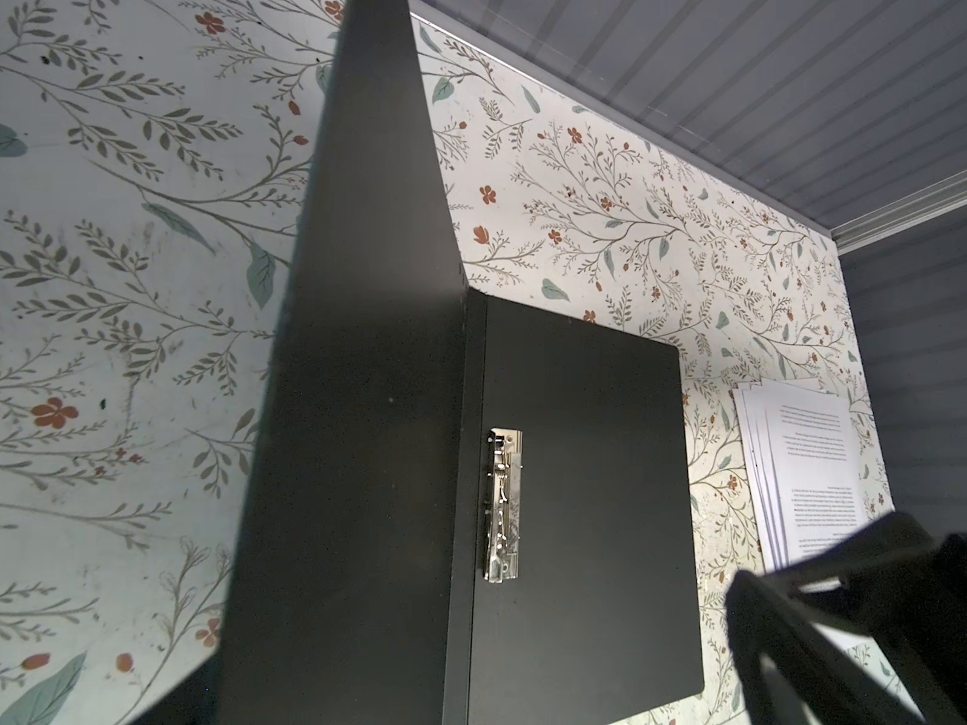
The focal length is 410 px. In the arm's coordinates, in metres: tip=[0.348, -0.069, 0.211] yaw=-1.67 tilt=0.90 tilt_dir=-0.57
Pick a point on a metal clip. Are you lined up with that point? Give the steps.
Metal clip: pixel (506, 441)
Where the gripper would land if lowered vertically: (366, 537)
Offset right in the image ≈ 0.098 m
Offset up in the image ≈ 0.062 m
Image right, in the arm's axes = (cos(yaw), sin(yaw)) = (cos(-1.67), sin(-1.67)) = (-0.099, -0.995)
Image up, in the arm's axes = (-sin(yaw), cos(yaw)) = (0.995, -0.099)
Move = offset right * image right + offset up * image up = 0.098 * (-0.099, -0.995) + 0.062 * (0.995, -0.099) = (0.052, -0.104) m
Target = tip + move = (0.348, -0.069) + (0.052, -0.104) = (0.400, -0.173) m
Length of the move = sqrt(0.052^2 + (-0.104)^2) = 0.116 m
Lined up (within 0.02 m)? 0.116 >= 0.02, so no
